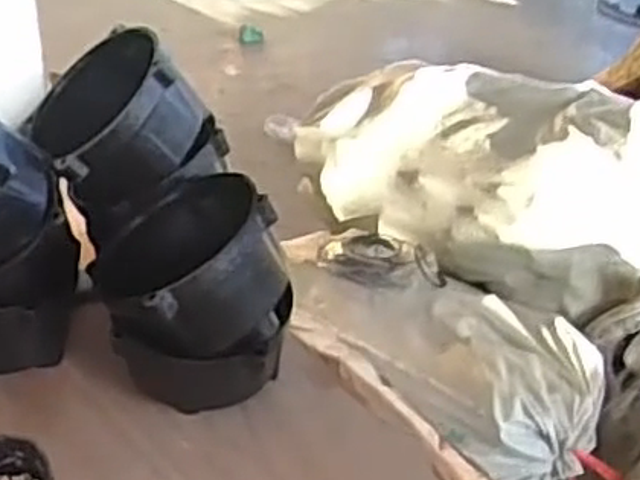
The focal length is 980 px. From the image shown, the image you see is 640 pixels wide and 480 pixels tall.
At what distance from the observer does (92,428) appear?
0.675m

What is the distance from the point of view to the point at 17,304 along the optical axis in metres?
0.659

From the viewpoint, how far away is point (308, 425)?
693 mm

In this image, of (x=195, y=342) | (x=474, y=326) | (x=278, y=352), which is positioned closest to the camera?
(x=195, y=342)

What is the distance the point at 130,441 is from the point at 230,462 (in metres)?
0.073

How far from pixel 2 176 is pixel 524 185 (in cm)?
117.9

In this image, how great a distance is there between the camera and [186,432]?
0.683 metres

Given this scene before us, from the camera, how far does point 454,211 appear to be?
1731mm

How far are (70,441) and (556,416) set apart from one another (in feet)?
2.941

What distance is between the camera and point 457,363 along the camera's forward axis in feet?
4.724

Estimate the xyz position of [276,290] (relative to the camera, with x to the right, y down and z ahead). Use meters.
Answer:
(-0.029, 0.035, 0.654)

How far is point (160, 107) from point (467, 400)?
0.805 m

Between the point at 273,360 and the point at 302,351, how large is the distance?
40 mm

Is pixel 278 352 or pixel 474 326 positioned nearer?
pixel 278 352

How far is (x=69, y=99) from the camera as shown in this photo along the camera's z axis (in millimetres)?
765

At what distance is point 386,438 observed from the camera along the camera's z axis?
68.1cm

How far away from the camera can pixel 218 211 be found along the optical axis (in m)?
0.716

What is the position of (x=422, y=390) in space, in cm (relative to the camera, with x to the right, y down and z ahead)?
(15.0, 22.3, 142.6)

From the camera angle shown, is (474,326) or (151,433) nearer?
(151,433)

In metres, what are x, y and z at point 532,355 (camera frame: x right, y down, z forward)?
(0.315, 0.175, 1.461)

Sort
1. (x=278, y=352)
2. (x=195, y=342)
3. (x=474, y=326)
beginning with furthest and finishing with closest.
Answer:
(x=474, y=326)
(x=278, y=352)
(x=195, y=342)

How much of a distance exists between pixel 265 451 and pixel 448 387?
2.525 ft

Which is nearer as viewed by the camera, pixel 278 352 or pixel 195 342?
pixel 195 342
